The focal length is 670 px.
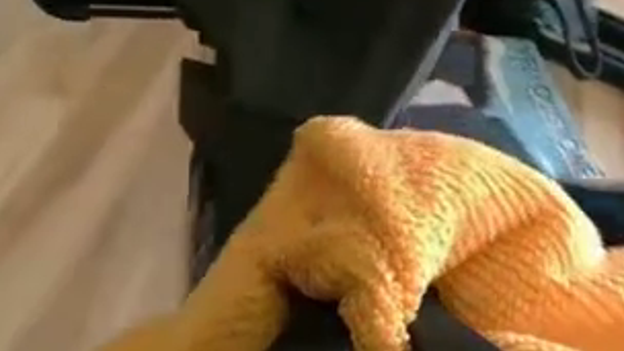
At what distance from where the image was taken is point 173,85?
1.414 feet

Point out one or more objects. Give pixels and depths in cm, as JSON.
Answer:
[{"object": "cloth", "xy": [370, 296], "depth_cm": 8.4}]

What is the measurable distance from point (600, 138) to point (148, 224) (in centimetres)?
33.8

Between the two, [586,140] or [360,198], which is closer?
[360,198]

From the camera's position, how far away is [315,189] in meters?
0.098

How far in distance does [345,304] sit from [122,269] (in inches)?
11.36

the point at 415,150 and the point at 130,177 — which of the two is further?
the point at 130,177

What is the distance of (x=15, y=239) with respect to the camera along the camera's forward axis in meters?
0.349

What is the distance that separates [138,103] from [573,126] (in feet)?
1.006

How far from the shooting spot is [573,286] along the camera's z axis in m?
0.100

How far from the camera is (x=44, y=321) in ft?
1.075

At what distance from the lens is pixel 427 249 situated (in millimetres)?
90

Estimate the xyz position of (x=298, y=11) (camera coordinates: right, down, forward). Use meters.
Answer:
(-0.002, -0.031, 0.126)

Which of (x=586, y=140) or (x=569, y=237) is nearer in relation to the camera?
(x=569, y=237)

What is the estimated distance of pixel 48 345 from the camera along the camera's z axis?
322mm

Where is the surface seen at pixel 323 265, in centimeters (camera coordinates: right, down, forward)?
(0.2, 1.2, 8.8)

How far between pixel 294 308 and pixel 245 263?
1.1 centimetres

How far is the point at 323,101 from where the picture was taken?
122 millimetres
